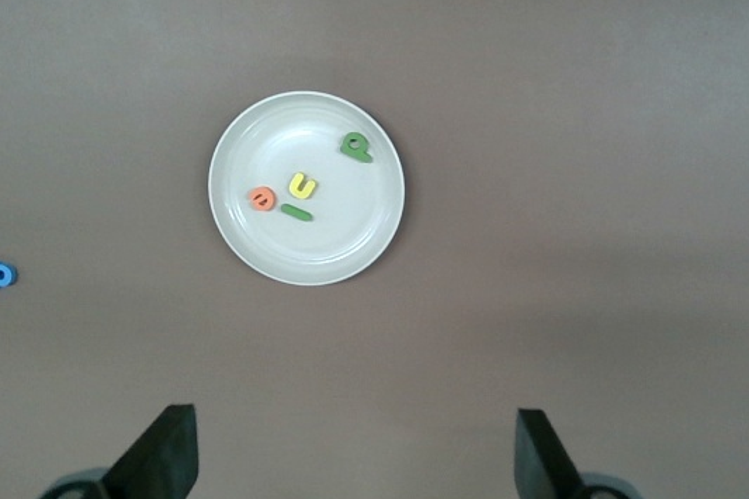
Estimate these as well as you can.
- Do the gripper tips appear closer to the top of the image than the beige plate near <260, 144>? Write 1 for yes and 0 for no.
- 0.
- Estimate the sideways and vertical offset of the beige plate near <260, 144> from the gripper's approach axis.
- To center the beige plate near <260, 144> on the tool axis, the gripper moves 12.6 cm left and 9.4 cm up.
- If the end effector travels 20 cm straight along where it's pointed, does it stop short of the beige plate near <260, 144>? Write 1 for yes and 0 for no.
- 1
